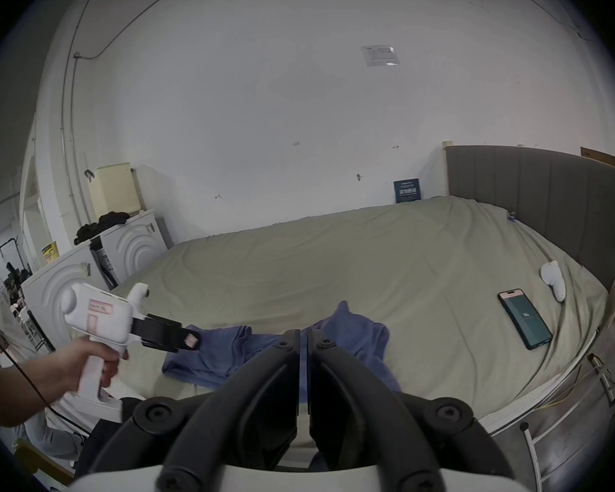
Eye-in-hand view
Between the surface at column 355, row 132 and the surface at column 361, row 292, the one that lies farther from the camera is the surface at column 355, row 132.
Measured from the camera, the surface at column 355, row 98 sits behind the surface at column 461, row 230 by 16.3 inches.
Of the surface at column 222, row 202 and the surface at column 269, row 116, the one farther from the camera is the surface at column 222, row 202.
From where the picture was taken, the surface at column 403, row 211 is about 37.2 inches away.
